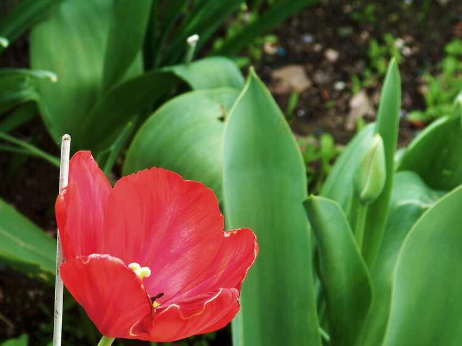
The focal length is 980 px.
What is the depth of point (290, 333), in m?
0.631
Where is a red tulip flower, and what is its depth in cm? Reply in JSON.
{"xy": [148, 252], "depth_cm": 41.5}
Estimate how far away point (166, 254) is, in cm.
41.5
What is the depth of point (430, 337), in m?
0.596
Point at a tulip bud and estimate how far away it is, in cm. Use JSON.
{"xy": [371, 173], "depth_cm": 60.1}
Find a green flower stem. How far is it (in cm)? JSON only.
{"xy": [360, 223], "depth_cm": 64.6}
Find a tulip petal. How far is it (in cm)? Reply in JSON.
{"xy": [163, 227], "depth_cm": 41.5}
